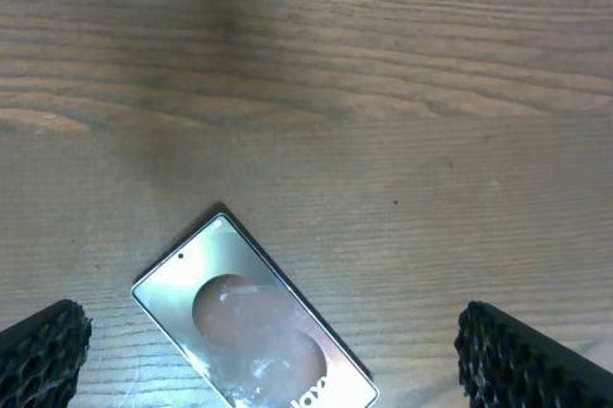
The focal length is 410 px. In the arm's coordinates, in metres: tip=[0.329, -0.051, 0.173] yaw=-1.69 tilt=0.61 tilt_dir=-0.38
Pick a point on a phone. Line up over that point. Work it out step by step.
Phone: pixel (215, 293)
Spot straight below the gripper: (226, 268)
Offset right in the image: about -0.006 m
Offset up in the image: about -0.016 m
Image right, in the arm's axes = (cos(yaw), sin(yaw)) = (cos(-1.69), sin(-1.69)) = (-0.119, -0.993)
Image up, in the arm's axes = (-sin(yaw), cos(yaw)) = (0.993, -0.119)
Move = offset right * image right + offset up * image up = -0.006 * (-0.119, -0.993) + (-0.016) * (0.993, -0.119) = (-0.015, 0.008) m
Target = tip + move = (0.329, -0.051) + (-0.015, 0.008) = (0.314, -0.043) m
Distance to move = sqrt((-0.015)^2 + 0.008^2) = 0.017 m
Lined up already (within 0.02 m)? 0.017 < 0.02, so yes
